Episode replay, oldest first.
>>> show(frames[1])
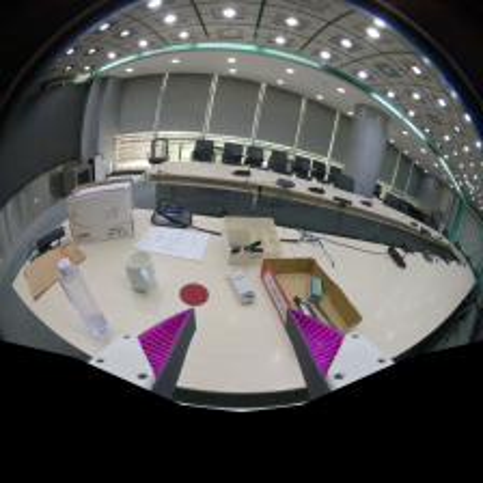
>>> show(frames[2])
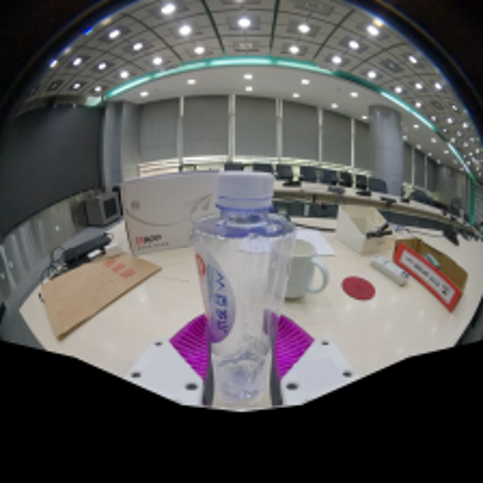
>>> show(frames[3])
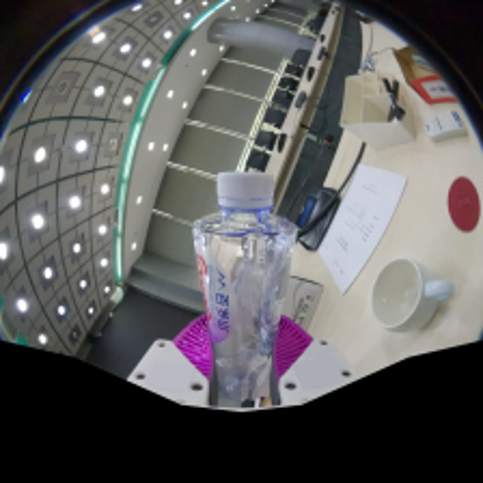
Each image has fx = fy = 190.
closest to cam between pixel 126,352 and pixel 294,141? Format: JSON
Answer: {"value": "pixel 294,141"}
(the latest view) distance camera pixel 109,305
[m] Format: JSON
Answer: {"value_m": 3.35}
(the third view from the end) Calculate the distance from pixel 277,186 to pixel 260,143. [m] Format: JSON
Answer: {"value_m": 3.87}
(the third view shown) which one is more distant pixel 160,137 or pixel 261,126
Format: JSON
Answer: {"value": "pixel 261,126"}
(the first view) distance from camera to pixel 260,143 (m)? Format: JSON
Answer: {"value_m": 5.08}
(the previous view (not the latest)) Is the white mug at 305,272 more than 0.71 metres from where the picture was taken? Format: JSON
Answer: {"value": false}
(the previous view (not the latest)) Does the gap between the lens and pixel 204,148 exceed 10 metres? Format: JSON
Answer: {"value": false}
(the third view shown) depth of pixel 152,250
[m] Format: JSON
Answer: {"value_m": 5.30}
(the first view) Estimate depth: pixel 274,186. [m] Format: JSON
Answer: {"value_m": 1.97}
